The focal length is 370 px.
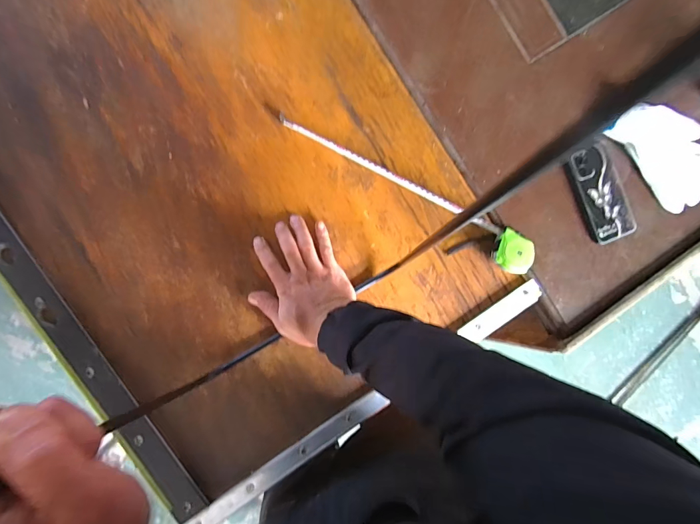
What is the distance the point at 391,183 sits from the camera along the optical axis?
22.83 inches

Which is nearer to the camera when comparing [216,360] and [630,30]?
[216,360]

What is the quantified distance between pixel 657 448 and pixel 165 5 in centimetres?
74.4

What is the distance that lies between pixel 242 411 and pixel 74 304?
0.940ft

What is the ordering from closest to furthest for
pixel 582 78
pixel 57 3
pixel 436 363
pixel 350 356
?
1. pixel 436 363
2. pixel 350 356
3. pixel 57 3
4. pixel 582 78

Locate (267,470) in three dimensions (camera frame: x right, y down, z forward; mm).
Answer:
(-123, 311, 556)

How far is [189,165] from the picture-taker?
553 mm

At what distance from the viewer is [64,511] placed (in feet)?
0.630

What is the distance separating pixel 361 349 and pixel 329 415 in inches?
7.29

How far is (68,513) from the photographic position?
0.193 m

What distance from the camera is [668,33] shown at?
25.09 inches

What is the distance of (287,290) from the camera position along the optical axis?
530 millimetres

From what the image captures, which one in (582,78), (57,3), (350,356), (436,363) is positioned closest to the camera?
(436,363)

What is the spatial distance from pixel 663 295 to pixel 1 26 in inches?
80.63

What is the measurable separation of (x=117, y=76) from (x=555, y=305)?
0.753 meters

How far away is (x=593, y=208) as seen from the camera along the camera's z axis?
610mm

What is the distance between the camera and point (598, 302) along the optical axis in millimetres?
612

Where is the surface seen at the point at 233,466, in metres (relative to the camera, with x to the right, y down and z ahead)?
(-0.174, 0.307, 0.560)

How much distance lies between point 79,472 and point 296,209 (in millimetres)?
424

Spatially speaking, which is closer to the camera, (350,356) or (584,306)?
(350,356)

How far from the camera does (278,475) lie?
0.555 m

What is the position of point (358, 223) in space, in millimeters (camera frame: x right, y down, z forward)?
(13, -60, 580)
